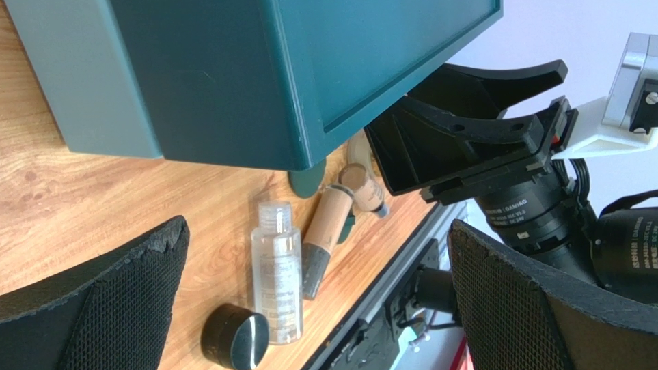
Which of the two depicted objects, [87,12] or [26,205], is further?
[26,205]

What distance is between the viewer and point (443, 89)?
0.319 m

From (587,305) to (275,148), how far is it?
0.343 feet

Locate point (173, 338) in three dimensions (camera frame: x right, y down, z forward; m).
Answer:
(-0.111, 0.110, 0.316)

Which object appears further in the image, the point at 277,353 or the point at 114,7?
the point at 277,353

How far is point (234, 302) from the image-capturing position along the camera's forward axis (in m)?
0.367

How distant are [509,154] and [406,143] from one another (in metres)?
0.066

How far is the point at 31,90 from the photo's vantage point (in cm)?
22.2

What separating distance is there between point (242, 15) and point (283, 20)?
0.045 feet

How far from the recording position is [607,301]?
0.084 metres

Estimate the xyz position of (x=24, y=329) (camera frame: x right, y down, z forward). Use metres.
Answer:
(-0.046, 0.022, 0.065)

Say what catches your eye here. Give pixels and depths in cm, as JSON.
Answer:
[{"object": "bottle", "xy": [277, 269], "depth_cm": 35.9}]

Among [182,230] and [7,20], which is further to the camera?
[7,20]

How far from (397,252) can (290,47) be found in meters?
0.560

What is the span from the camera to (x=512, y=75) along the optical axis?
11.62 inches

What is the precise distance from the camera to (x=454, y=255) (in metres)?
0.141

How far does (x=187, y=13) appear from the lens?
150 mm

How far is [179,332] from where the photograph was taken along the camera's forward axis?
1.047 ft
